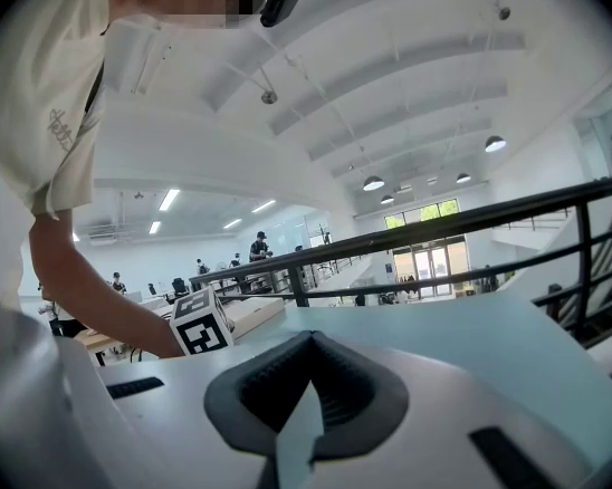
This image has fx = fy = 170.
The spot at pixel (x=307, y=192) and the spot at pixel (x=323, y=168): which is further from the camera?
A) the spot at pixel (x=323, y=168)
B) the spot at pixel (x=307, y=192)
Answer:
A
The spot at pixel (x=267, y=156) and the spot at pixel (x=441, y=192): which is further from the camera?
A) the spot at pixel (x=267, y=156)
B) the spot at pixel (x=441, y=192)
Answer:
B
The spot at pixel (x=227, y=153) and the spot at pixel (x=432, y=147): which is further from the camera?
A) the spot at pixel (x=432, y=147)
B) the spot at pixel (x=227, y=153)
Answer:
A
